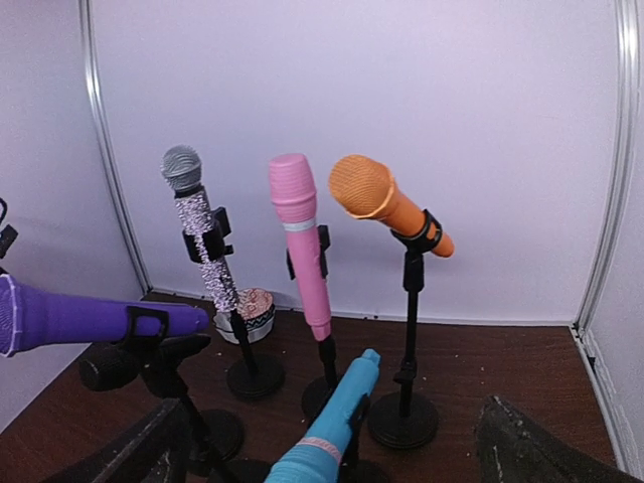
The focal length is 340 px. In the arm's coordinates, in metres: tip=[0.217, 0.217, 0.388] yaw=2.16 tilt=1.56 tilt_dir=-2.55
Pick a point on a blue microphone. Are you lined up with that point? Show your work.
Blue microphone: at (312, 462)
Spot straight below the gripper: below the image
Offset right in the image ≈ -0.024 m
Offset up in the image ≈ 0.054 m
Image right, in the arm's axes = (cos(yaw), sin(yaw)) = (cos(2.16), sin(2.16)) = (-0.556, 0.831)
Image up, in the arm's axes = (-sin(yaw), cos(yaw)) = (-0.831, -0.556)
Move = offset right * image right + offset up * image up = -0.024 * (-0.556, 0.831) + 0.054 * (-0.831, -0.556) = (-0.032, -0.050) m
Target = tip + move = (0.217, 0.217) + (-0.032, -0.050) = (0.185, 0.167) m
Length of the move = sqrt((-0.032)^2 + (-0.050)^2) = 0.059 m
Lined up (within 0.02 m)? 0.059 >= 0.02, so no
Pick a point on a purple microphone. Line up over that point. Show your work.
Purple microphone: at (36, 317)
Spot straight below the gripper: below the image
Offset right in the image ≈ -0.232 m
Offset up in the image ≈ 0.090 m
Image right, in the arm's axes = (cos(yaw), sin(yaw)) = (cos(2.16), sin(2.16)) = (-0.556, 0.831)
Image up, in the arm's axes = (-sin(yaw), cos(yaw)) = (-0.831, -0.556)
Move = offset right * image right + offset up * image up = -0.232 * (-0.556, 0.831) + 0.090 * (-0.831, -0.556) = (0.054, -0.243) m
Target = tip + move = (0.217, 0.217) + (0.054, -0.243) = (0.271, -0.026) m
Length of the move = sqrt(0.054^2 + (-0.243)^2) = 0.249 m
Already lined up (within 0.02 m)? 0.249 >= 0.02, so no
